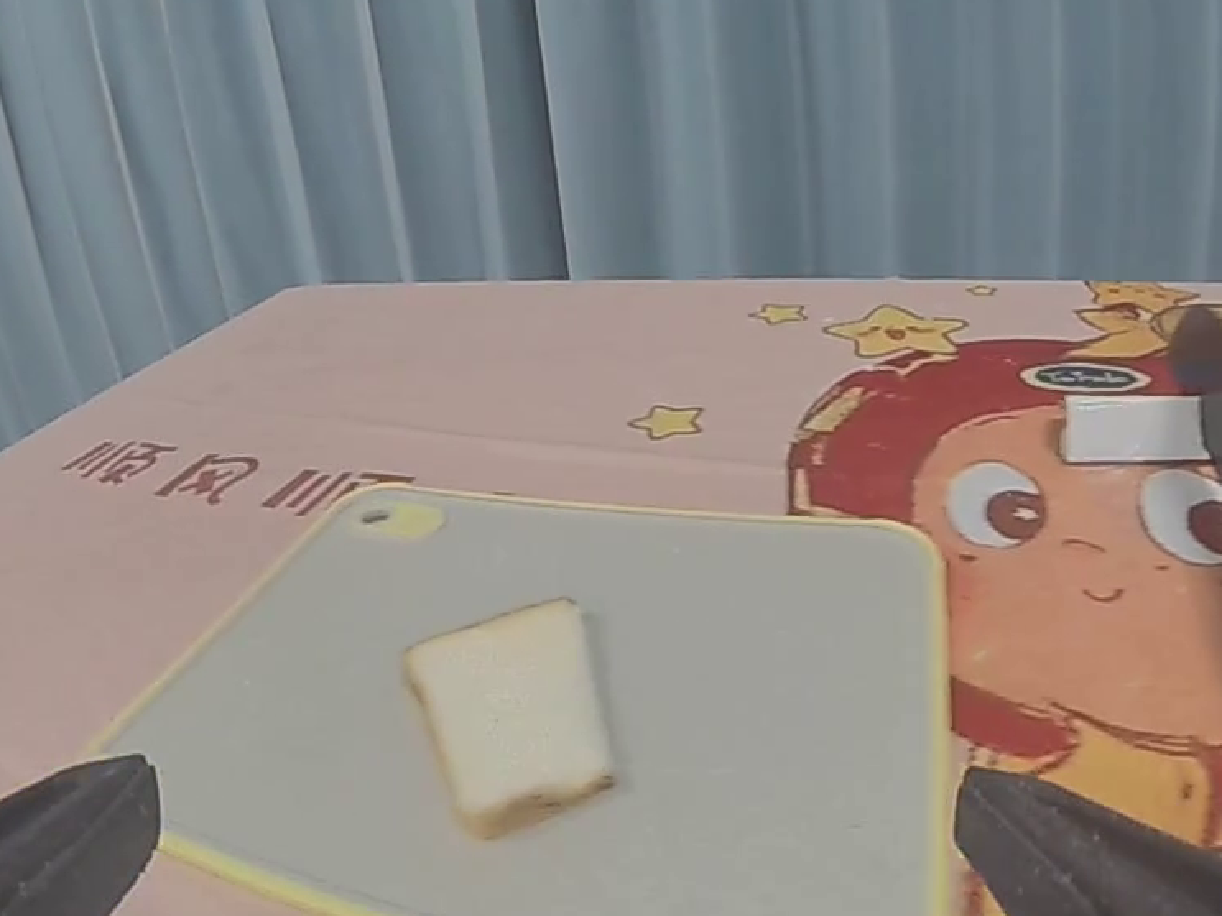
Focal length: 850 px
> Is the bread slice too wide for fingers limited to a 8 centimetres opening? Answer yes or no.
No
> Relative to the bread slice seen at (515, 714), how far left/right, up/down and forward/back is the grey cutting board seen at (755, 880), using the camera's directions? Report lengths in cm. Count left and down and forward as positive.
[-6.1, +2.1, -5.6]
